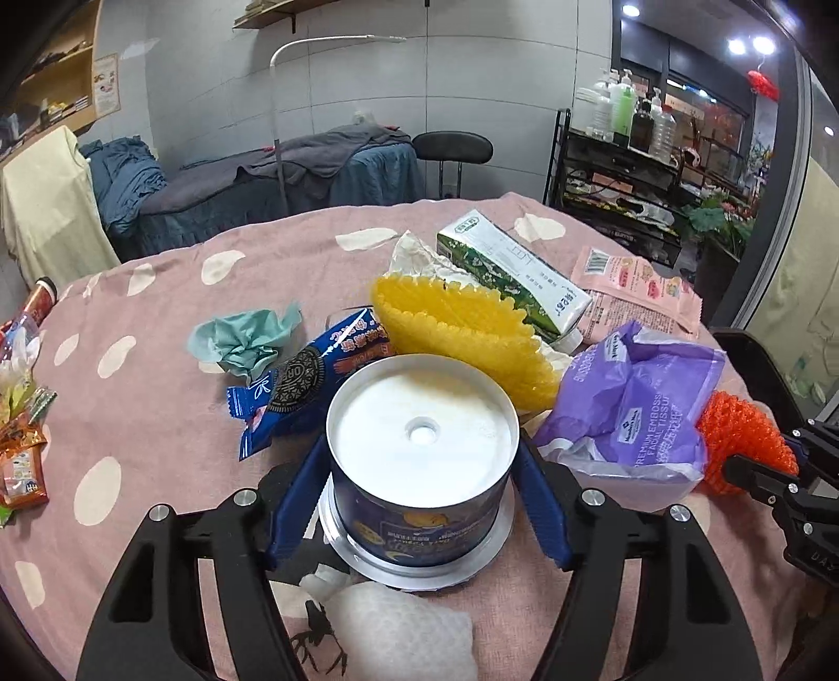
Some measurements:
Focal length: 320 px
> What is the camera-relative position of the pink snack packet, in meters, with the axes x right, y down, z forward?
(0.174, -0.054, 0.232)
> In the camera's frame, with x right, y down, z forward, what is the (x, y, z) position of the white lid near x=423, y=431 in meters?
(0.001, 0.025, 0.101)
